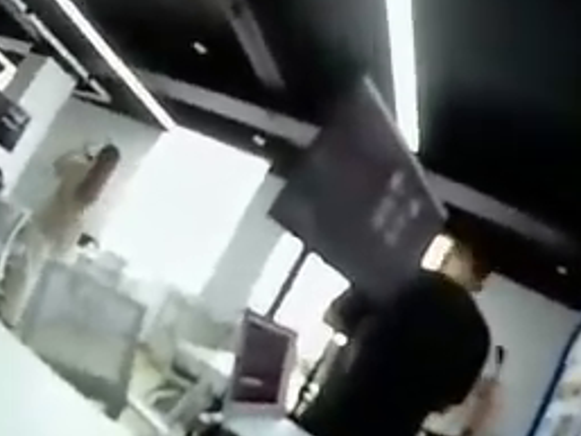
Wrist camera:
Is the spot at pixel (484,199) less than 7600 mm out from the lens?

yes

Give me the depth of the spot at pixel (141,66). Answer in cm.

491.7 cm

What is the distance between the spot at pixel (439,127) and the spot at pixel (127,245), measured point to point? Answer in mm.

3844 mm

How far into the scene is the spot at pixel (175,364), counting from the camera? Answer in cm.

237.7 cm

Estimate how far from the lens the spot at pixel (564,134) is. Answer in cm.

271.8 cm

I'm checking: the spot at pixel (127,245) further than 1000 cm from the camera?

no

